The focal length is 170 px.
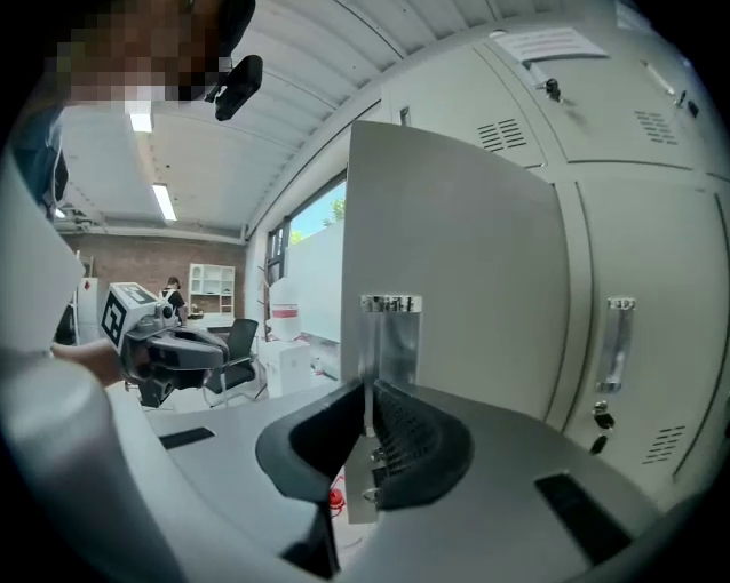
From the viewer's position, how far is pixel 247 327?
1.70 m

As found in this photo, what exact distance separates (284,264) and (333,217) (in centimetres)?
140.8

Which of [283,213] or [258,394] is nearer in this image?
[258,394]

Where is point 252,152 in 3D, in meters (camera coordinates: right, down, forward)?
(-1.381, -1.707, 1.566)

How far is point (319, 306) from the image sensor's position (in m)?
1.99

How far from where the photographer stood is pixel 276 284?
132.1cm

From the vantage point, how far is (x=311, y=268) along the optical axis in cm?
213.5

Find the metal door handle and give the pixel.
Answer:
(389, 341)

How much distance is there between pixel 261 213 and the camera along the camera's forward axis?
2847 mm

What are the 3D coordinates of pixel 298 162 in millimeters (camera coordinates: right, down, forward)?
(-788, -1516, 1695)

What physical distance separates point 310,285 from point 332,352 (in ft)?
2.88

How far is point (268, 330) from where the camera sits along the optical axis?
78.66 inches

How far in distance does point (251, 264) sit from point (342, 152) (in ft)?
10.69

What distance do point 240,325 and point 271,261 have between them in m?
1.91

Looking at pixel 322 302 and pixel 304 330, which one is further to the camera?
pixel 304 330

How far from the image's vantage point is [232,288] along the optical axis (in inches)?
145.76

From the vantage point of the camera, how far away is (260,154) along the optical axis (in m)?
1.64

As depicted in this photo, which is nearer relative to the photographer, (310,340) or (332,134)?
(332,134)
